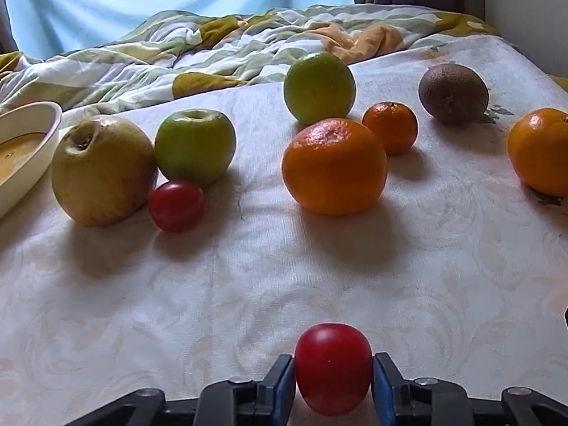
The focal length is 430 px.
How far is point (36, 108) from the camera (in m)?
0.313
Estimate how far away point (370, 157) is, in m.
0.208
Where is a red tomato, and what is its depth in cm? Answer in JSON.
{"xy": [333, 367], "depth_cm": 13.6}
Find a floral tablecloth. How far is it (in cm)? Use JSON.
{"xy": [107, 326], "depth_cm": 18.5}
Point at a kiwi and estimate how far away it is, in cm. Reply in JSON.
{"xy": [452, 93], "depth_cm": 26.4}
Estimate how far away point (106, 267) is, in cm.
21.1
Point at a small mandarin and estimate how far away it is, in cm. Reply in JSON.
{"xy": [390, 127], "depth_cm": 24.9}
